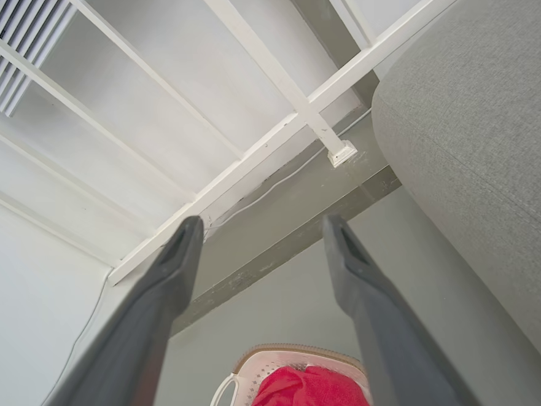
1. How far off is the spot at pixel (189, 156) from the spot at pixel (15, 293)? [metres] Use a full sentence.
The straight-line distance between the spot at pixel (15, 293) and the spot at pixel (189, 156) is 0.662 meters.
2. Which of the spot at pixel (189, 156) and the spot at pixel (210, 43) is at the greater distance from the camera? Use a full sentence.
As for the spot at pixel (189, 156) and the spot at pixel (210, 43), the farther away is the spot at pixel (189, 156).
3. From the camera, how far is the spot at pixel (15, 293)? [metres] Use a full sentence.
The depth at the spot at pixel (15, 293) is 0.821 meters.
